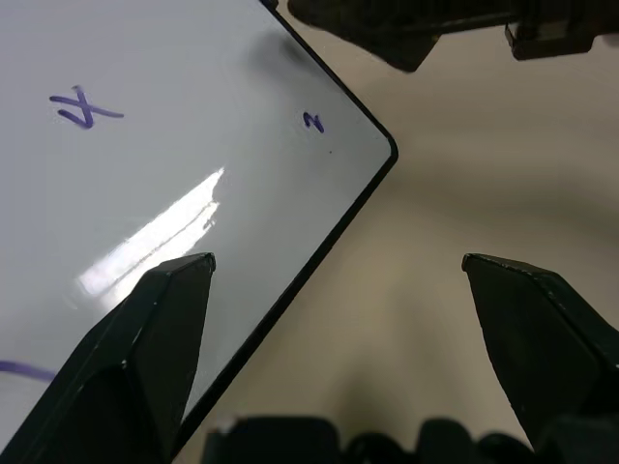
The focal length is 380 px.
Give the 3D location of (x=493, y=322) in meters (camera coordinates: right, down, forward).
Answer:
(0.043, 0.021, 0.089)

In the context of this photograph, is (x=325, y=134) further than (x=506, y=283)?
Yes

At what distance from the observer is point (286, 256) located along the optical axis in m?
0.145

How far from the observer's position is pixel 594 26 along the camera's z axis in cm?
12.1

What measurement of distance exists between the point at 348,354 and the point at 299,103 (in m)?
0.118

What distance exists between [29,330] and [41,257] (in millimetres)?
20

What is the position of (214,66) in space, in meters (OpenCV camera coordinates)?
(-0.042, -0.074, 0.166)

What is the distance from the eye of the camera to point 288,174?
163mm

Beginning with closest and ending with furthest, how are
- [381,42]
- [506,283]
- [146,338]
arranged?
1. [146,338]
2. [506,283]
3. [381,42]

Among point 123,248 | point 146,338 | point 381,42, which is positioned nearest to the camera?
point 146,338

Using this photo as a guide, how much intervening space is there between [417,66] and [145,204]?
0.125 meters

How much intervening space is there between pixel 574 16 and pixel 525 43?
1.4cm

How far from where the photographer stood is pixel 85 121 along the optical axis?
127mm

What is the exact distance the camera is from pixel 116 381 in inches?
2.34

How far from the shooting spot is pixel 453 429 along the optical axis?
0.056 m

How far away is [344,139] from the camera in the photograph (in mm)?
190

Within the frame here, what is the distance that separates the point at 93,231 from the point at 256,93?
9.5cm

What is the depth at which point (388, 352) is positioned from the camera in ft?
0.449

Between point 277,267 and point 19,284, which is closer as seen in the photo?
point 19,284

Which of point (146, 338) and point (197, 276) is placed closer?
point (146, 338)

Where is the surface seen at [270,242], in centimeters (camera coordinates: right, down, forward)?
(-1.5, 0.3, 14.4)

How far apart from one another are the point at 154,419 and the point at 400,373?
0.089 metres

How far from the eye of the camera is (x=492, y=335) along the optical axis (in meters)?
0.089
